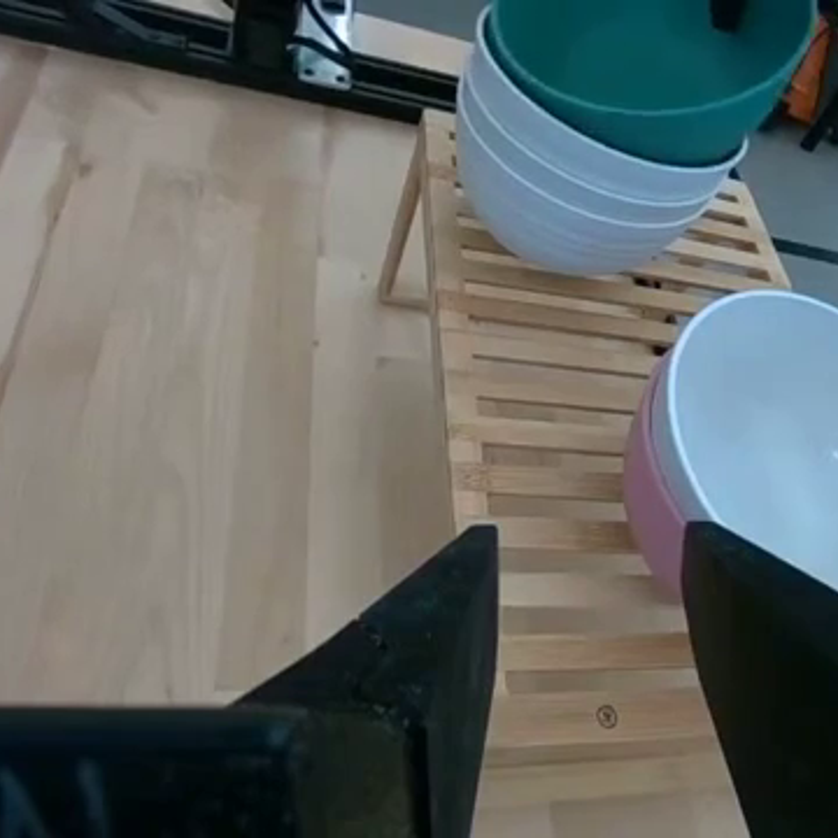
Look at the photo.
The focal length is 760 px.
How far in front of the end effector tip, along its axis, is the pink bowl near (655,515)?
Answer:
6.5 inches.
Tell me the gap between the fingertips and the teal bowl near (664,84).
Answer:
14.9 inches.
Along the gripper's pointing direction, how far is the fingertip plane from the white bowl near (808,441)?
Answer:
9.0 inches.
How far sideways must you move the gripper to be aligned with the pink bowl near (655,515)?
Answer:
1.7 inches to the right.
Exercise: find the lateral displacement from the fingertips to the white bowl near (808,441).
Answer:
4.9 inches to the right.
